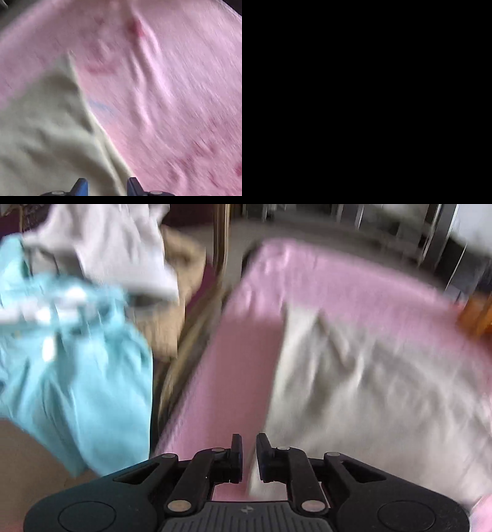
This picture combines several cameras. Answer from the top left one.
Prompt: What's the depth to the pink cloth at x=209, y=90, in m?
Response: Roughly 0.207 m.

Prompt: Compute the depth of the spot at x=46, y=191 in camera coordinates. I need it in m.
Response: The camera is 0.219 m from the spot at x=46, y=191.

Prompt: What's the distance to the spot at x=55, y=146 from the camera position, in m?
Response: About 0.246 m from the camera.

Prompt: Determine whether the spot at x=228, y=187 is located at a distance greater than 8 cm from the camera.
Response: Yes

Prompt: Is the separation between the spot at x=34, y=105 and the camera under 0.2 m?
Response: No

